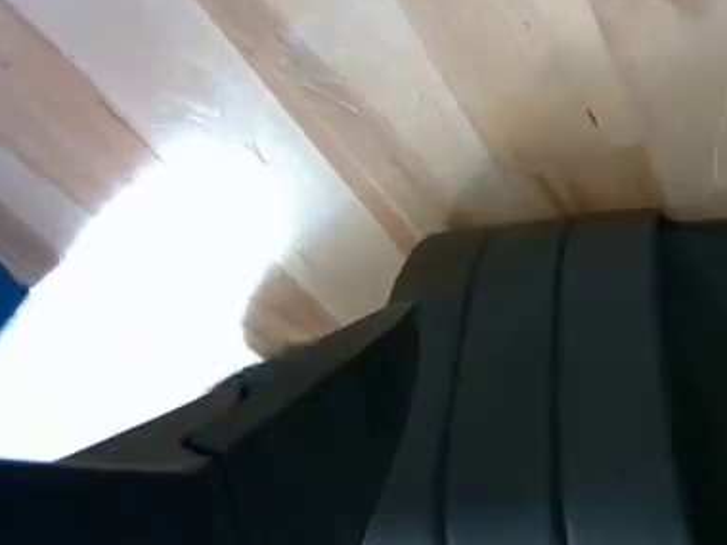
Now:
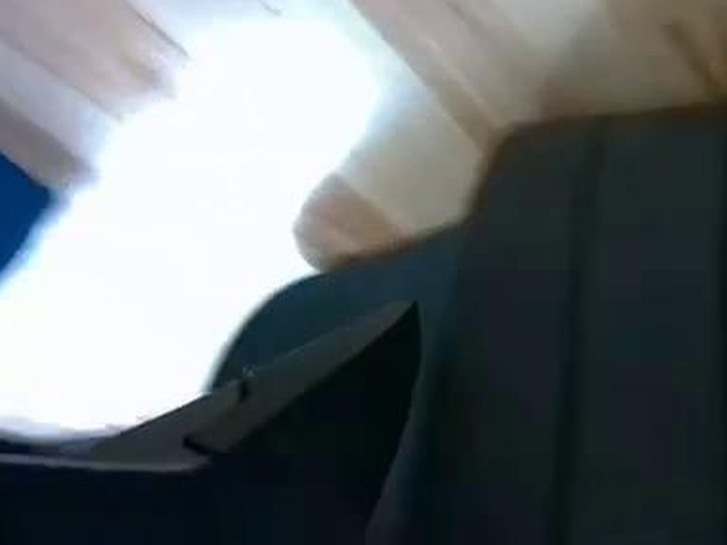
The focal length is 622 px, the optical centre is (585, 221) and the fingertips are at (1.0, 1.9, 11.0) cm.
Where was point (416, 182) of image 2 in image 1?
[352, 282]
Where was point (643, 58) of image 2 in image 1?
[517, 192]
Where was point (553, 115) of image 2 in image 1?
[453, 227]
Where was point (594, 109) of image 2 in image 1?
[481, 223]
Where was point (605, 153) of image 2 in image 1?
[485, 254]
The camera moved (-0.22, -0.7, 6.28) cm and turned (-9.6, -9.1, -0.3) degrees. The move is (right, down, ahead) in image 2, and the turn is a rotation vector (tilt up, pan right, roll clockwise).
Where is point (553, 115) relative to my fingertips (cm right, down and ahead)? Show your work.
In image 1: (453, 227)
Lens distortion: small
Corrected for the turn = (453, 227) rotated by (9.6, 9.1, 0.3) degrees = (553, 122)
Shift in y = 122 − 115 = 7 px, too small to triangulate
Depth ≈ 14.3 cm
Right of the camera = (x − centre x) × depth / focal length = (553 − 585) × 14.3 / 622 = -0.7 cm
Down from the camera = (y − centre y) × depth / focal length = (115 − 221) × 14.3 / 622 = -2.4 cm
From the fingertips = (right, down, depth) − fingertips = (-0.7, -2.4, 14.3) − (1.0, 1.9, 11.0) = (-1.7, -4.3, 3.3) cm
Is that point where the fingertips would close? no
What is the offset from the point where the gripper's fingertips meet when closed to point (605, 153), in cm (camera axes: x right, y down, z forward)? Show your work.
In image 1: (485, 254)
Lens distortion: small, but the point shifts too little to triangulate reliably
Depth ≈ 12.3 cm
Right of the camera = (x − centre x) × depth / focal length = (605 − 585) × 12.3 / 622 = 0.4 cm
Down from the camera = (y − centre y) × depth / focal length = (153 − 221) × 12.3 / 622 = -1.3 cm
From the fingertips = (right, down, depth) − fingertips = (0.4, -1.3, 12.3) − (1.0, 1.9, 11.0) = (-0.6, -3.2, 1.3) cm
Is that point where the fingertips would close? no
